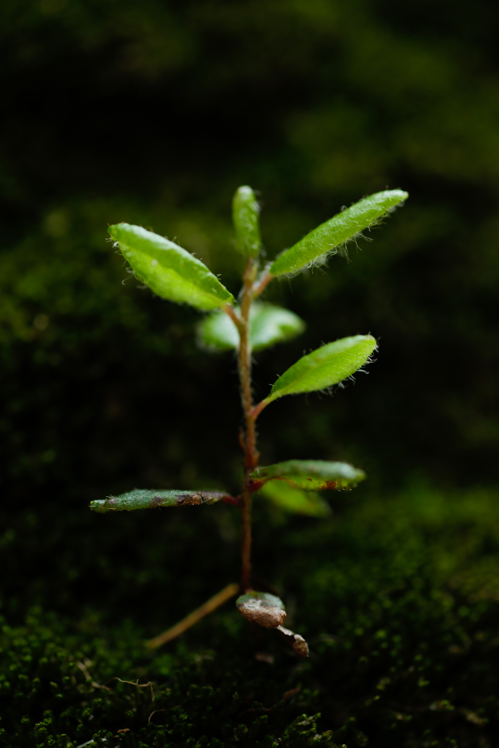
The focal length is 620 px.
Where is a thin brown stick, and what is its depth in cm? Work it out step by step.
Location: (194, 616)
Endpoints: (149, 648), (239, 586)
Apparent span = √((239 - 149)² + (648 - 586)²) = 109 px
Actual span ≈ 1.4 cm
Distance from the camera = focal length · actual span / apparent span = 620 · 1.4 / 109 = 8.0 cm
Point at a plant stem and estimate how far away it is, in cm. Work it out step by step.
Location: (249, 417)
Endpoints: (245, 590), (251, 258)
Apparent span = √((251 - 245)² + (590 - 258)²) = 332 px
Actual span ≈ 3.6 cm
Distance from the camera = focal length · actual span / apparent span = 620 · 3.6 / 332 = 6.7 cm
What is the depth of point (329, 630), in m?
0.077
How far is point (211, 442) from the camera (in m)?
0.101
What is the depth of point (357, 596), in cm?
8.0
